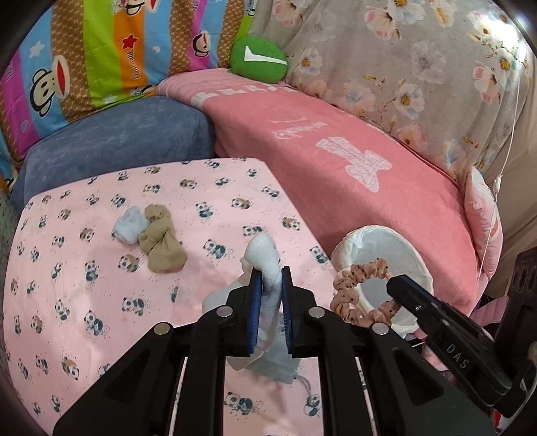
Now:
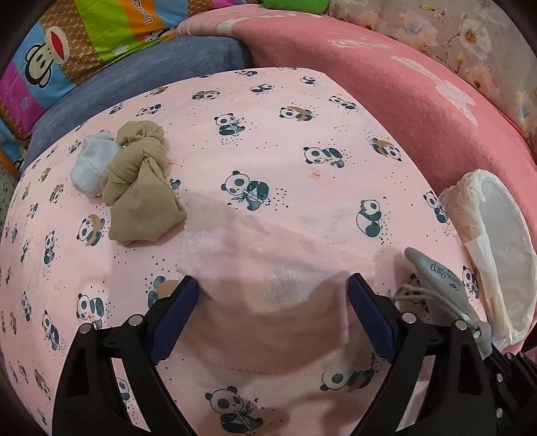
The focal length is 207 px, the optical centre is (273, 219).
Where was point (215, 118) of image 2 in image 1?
[196, 205]
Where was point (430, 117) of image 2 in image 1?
[336, 192]
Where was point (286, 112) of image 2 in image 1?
[235, 203]
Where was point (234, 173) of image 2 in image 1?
[209, 240]
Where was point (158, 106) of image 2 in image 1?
[158, 186]
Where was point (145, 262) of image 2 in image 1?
[168, 280]
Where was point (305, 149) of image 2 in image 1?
[244, 227]
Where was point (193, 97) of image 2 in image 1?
[180, 184]
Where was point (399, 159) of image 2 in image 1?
[298, 229]
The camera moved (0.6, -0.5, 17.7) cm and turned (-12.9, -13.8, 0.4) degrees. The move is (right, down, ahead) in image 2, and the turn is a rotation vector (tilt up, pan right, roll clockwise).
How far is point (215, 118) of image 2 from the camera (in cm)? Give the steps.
Same point in image 1: (196, 205)
Lens distortion: too large to triangulate
Depth ≈ 18.7 cm
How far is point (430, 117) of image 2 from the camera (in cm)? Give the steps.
Same point in image 1: (336, 192)
Lens distortion: too large to triangulate
Depth ≈ 23.3 cm
